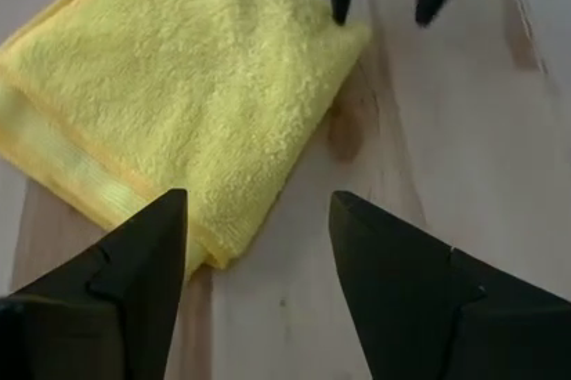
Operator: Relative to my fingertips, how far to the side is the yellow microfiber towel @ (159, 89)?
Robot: left by 4.3 cm
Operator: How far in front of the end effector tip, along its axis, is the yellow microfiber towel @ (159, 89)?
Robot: ~11.7 cm
